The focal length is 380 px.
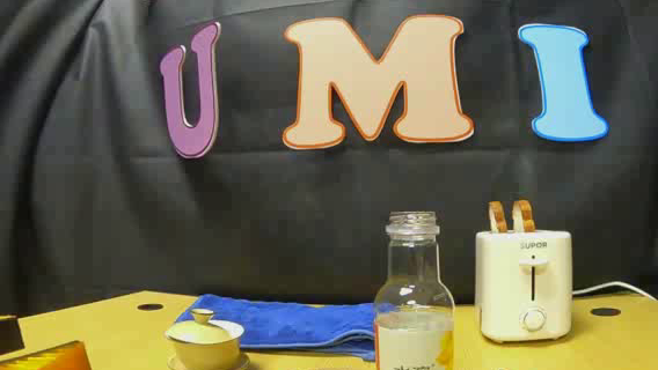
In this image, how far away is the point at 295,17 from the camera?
32.96 inches

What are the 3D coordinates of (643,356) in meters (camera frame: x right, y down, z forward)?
(0.385, 0.244, 0.286)

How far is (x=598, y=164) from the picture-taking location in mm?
614

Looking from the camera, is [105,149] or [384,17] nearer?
[384,17]

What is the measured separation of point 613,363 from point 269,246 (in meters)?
0.703

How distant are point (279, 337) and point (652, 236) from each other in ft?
2.594

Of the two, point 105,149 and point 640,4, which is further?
point 105,149

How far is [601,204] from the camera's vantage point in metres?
0.606

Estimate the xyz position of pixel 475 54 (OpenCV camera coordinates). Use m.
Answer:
(0.304, -0.334, 0.717)

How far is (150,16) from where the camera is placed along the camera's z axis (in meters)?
0.991

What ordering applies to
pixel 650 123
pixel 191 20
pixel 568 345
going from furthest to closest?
1. pixel 191 20
2. pixel 650 123
3. pixel 568 345

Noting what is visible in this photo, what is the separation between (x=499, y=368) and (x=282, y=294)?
545mm

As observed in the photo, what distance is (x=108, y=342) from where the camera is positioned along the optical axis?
1.475 ft

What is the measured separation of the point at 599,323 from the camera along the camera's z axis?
45.0cm

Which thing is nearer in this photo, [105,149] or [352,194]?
[352,194]

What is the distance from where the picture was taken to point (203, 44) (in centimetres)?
86.3

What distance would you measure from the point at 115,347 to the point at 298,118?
62.0 centimetres

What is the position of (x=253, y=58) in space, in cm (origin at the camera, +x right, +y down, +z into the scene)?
(-19.8, -35.2, 85.1)

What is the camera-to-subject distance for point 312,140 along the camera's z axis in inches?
31.22

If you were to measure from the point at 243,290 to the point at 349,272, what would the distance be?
26.4 centimetres

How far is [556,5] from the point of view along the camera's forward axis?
0.678m

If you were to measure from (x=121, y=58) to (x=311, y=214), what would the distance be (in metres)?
0.873

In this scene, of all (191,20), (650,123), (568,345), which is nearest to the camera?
(568,345)
